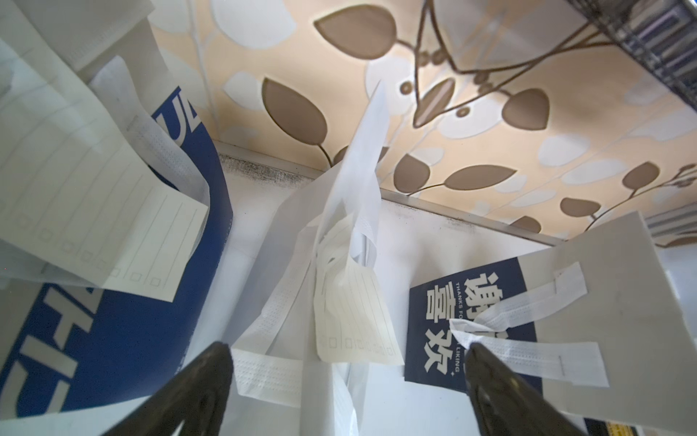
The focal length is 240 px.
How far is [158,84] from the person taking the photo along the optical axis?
166mm

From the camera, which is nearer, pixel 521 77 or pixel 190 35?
pixel 190 35

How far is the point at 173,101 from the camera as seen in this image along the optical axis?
0.181 metres

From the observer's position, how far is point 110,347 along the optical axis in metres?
0.143

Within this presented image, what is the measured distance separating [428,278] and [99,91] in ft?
1.375

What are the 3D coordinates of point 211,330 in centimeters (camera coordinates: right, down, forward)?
(-15.5, 12.1, 27.8)

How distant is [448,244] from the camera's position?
0.458 metres

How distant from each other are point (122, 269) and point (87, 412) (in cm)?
19.8

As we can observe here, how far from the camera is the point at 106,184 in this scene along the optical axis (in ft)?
0.423

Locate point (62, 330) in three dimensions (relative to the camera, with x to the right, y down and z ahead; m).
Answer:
(-0.135, 0.050, 0.115)

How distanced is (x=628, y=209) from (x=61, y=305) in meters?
0.814

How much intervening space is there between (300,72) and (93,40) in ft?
0.677

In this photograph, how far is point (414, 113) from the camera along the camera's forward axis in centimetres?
33.5

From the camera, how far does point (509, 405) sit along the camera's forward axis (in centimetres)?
7.0

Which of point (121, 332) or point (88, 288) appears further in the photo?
point (121, 332)

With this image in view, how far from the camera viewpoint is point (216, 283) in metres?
0.299
